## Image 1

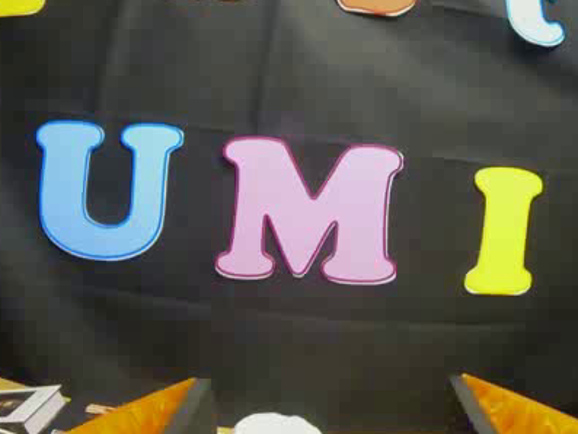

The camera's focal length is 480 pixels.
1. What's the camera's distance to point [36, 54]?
From the lens, point [36, 54] is about 94.6 centimetres away.
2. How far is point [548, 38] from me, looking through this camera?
The range from the camera to point [548, 38] is 104.0 centimetres.
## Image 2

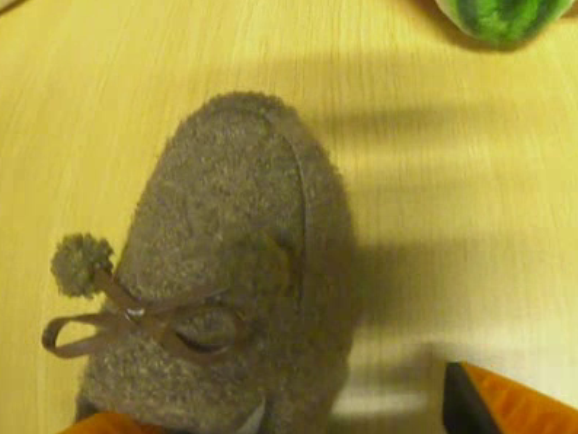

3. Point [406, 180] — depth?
From the lens, point [406, 180] is about 20.4 centimetres away.
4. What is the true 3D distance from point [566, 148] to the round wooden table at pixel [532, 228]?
The distance from point [566, 148] to the round wooden table at pixel [532, 228] is 4.7 centimetres.
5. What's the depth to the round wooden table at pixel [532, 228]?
In camera coordinates, the round wooden table at pixel [532, 228] has a depth of 18.4 centimetres.
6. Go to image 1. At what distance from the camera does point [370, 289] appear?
Point [370, 289] lies at roughly 97.8 centimetres from the camera.
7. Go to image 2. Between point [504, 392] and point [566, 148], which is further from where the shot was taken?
Looking at point [566, 148] and point [504, 392], the one further back is point [566, 148].
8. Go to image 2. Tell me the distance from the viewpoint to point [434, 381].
The camera depth at point [434, 381] is 17.7 centimetres.
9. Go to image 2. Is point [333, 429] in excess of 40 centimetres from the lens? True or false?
False.
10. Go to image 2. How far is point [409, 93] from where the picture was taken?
The distance between the camera and point [409, 93] comes out to 21.7 centimetres.
